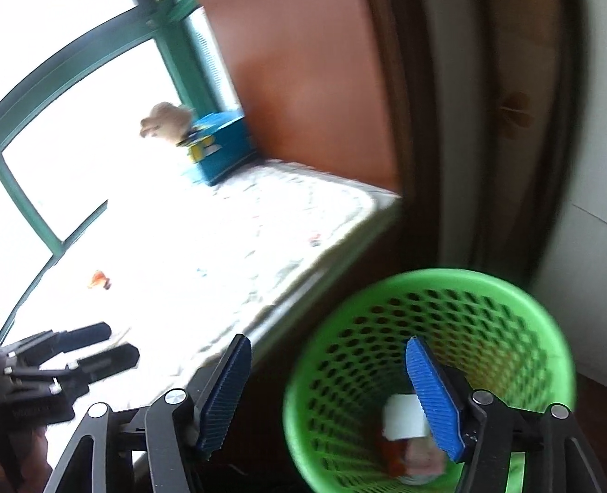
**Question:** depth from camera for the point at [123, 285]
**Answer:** The camera is 15 in from the point at [123, 285].

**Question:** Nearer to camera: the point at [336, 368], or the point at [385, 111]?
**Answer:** The point at [385, 111], by the look of it.

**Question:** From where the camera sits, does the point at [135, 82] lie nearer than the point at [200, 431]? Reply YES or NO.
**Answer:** NO

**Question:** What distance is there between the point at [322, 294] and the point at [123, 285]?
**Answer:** About 12 in.

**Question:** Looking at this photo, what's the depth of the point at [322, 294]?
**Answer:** The camera is 11 in from the point at [322, 294].

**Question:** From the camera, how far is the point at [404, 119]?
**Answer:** 10 in or so.

